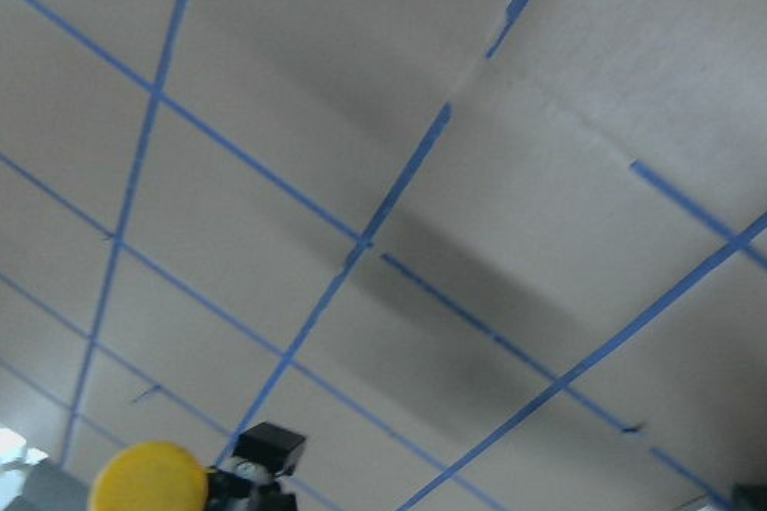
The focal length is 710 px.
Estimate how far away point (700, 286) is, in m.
0.576
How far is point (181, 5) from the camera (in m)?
0.598
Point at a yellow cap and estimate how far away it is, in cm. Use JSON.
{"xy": [146, 502], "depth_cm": 34.9}
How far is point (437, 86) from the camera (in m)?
0.556
